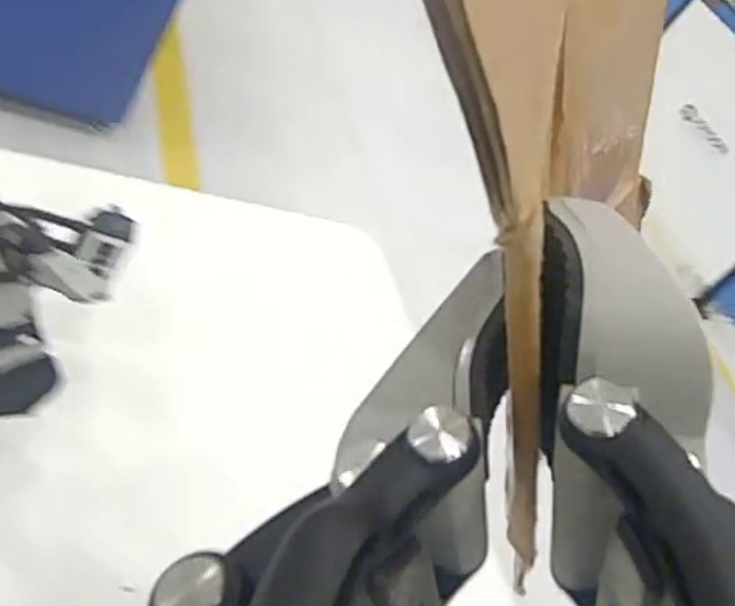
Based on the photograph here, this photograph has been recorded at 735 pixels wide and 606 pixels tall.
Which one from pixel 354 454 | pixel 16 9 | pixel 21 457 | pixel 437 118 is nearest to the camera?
pixel 354 454

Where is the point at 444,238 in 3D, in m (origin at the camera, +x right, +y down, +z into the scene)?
(0.336, -0.256, 2.676)

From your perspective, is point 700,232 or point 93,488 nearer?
point 93,488

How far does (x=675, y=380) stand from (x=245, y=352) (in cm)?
74.5

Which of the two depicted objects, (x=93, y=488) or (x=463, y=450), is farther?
(x=93, y=488)

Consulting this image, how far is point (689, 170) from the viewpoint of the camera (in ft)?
11.525

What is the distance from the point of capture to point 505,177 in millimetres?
97

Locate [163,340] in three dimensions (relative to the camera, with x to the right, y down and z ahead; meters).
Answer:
(-0.204, 0.039, 0.764)

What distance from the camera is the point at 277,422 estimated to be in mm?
773

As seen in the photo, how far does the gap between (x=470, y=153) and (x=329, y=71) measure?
0.797 m

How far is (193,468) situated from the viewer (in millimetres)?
686

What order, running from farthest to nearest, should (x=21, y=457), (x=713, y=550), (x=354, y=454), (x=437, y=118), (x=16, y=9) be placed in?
1. (x=437, y=118)
2. (x=16, y=9)
3. (x=21, y=457)
4. (x=354, y=454)
5. (x=713, y=550)

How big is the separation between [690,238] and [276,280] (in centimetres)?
319.2

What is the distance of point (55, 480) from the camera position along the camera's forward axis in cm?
61.7

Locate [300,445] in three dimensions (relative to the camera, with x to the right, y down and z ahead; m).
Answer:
(-0.063, 0.152, 0.769)

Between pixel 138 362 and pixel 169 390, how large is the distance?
0.138ft

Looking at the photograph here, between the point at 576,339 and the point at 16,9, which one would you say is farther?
the point at 16,9

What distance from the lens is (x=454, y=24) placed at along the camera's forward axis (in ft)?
0.282

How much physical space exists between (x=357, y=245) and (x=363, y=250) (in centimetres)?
1.2

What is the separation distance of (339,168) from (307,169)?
160 mm

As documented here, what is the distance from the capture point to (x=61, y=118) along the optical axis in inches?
74.84

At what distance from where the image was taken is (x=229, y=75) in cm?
256.2

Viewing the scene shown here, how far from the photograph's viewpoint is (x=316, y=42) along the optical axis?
316.2 centimetres
